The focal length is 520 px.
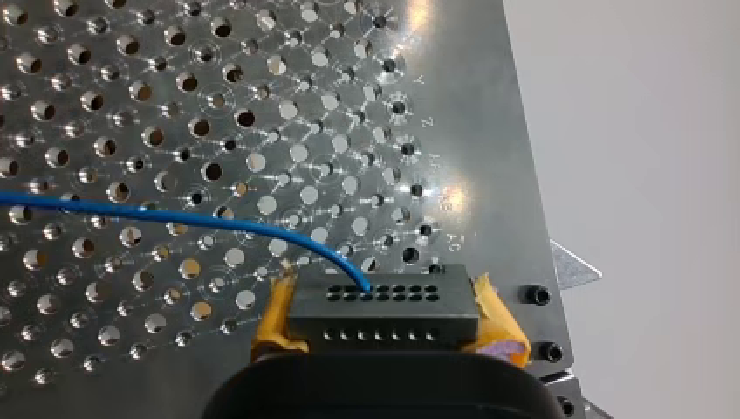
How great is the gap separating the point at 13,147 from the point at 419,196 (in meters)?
0.18

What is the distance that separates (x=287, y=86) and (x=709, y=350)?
28.6 centimetres

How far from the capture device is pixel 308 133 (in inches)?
9.51

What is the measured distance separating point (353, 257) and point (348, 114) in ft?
0.22

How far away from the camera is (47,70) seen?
0.725 feet

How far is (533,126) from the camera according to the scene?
0.889 ft

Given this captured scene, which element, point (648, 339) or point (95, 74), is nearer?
point (95, 74)

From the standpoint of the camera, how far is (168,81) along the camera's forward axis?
9.04 inches

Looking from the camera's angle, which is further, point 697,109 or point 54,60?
point 697,109

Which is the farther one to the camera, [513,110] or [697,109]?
[697,109]

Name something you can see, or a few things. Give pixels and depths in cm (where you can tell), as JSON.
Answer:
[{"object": "connector", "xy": [384, 309], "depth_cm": 10.7}, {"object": "blue cable", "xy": [177, 213]}, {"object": "perforated table", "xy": [131, 96], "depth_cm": 22.8}]

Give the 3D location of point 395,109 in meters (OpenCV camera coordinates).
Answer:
(0.011, -0.055, 0.249)

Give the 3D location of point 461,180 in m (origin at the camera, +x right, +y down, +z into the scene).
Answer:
(0.044, -0.021, 0.256)

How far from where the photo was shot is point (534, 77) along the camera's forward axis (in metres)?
0.27

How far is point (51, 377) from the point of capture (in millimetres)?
229

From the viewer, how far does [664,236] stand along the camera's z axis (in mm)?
295

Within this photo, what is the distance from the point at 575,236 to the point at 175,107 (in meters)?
0.21

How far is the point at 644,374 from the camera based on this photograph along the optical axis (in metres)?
0.31
